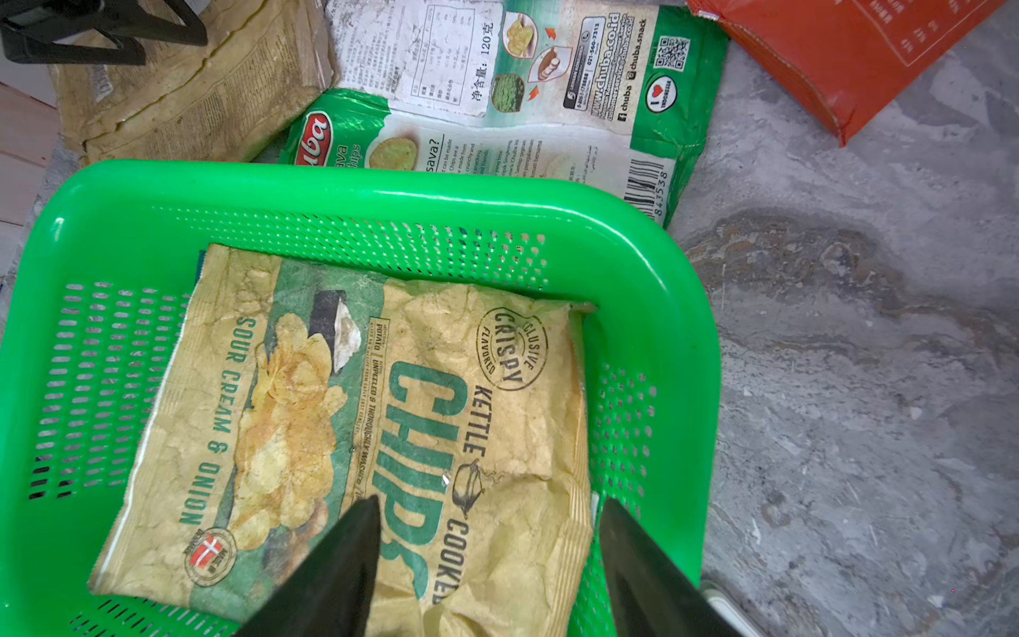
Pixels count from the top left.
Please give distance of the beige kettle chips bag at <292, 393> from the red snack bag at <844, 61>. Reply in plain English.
The real-world distance between the beige kettle chips bag at <292, 393> and the red snack bag at <844, 61> is approximately 35.7cm.
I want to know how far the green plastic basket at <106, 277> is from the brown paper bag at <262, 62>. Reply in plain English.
The green plastic basket at <106, 277> and the brown paper bag at <262, 62> are 17.8cm apart.
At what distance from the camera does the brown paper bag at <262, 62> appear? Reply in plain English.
Measured from the camera, the brown paper bag at <262, 62> is 27.1cm away.
